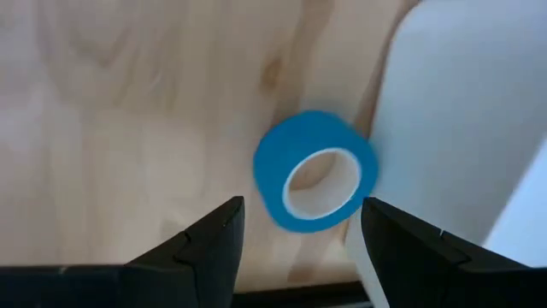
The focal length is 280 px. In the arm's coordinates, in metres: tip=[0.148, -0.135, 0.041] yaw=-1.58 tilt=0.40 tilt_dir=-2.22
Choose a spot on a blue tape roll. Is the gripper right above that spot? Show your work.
Blue tape roll: at (314, 170)
Going straight down, the gripper lands at: (280, 169)
Error right in the image ≈ 0.029 m
Error up in the image ≈ -0.021 m
Image right, in the arm's axes = (cos(yaw), sin(yaw)) = (cos(-1.58), sin(-1.58)) = (-0.009, -1.000)
Image up, in the arm's axes = (-sin(yaw), cos(yaw)) = (1.000, -0.009)
Move = error right × image right + error up × image up = 0.029 × (-0.009, -1.000) + (-0.021) × (1.000, -0.009) = (-0.021, -0.029) m
New position = tip + move = (0.148, -0.135) + (-0.021, -0.029) = (0.127, -0.164) m
Distance to move = √((-0.021)² + (-0.029)²) = 0.036 m
Lined up (within 0.02 m)? 0.036 ≥ 0.02, so no
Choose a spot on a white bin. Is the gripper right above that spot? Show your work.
White bin: at (462, 128)
Going straight down, the gripper lands at: (280, 169)
Error right in the image ≈ 0.060 m
Error up in the image ≈ 0.029 m
Image right, in the arm's axes = (cos(yaw), sin(yaw)) = (cos(-1.58), sin(-1.58)) = (-0.009, -1.000)
Image up, in the arm's axes = (-sin(yaw), cos(yaw)) = (1.000, -0.009)
Move = error right × image right + error up × image up = 0.060 × (-0.009, -1.000) + 0.029 × (1.000, -0.009) = (0.028, -0.060) m
New position = tip + move = (0.148, -0.135) + (0.028, -0.060) = (0.176, -0.195) m
Distance to move = √(0.028² + (-0.060)²) = 0.066 m
Lined up (within 0.02 m)? 0.066 ≥ 0.02, so no
